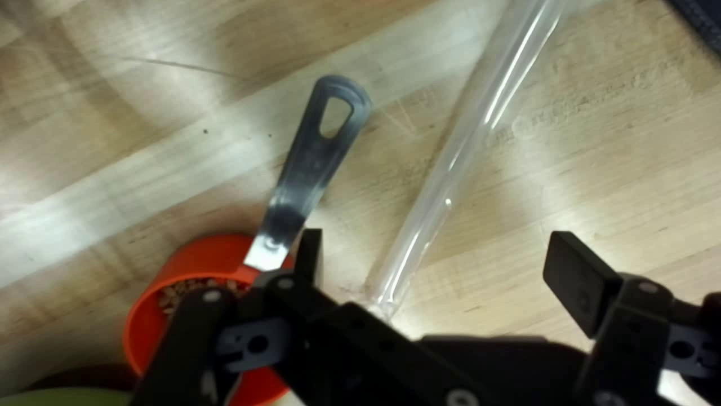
closer to viewer the point at (449, 306) vs the wooden bench at (169, 124): The wooden bench at (169, 124)
the red measuring cup at (197, 260) z distance from camera: 16.2 cm
the point at (220, 115) depth: 16.4 cm
the point at (188, 70) observed depth: 15.6 cm
depth of the point at (61, 334): 20.5 cm
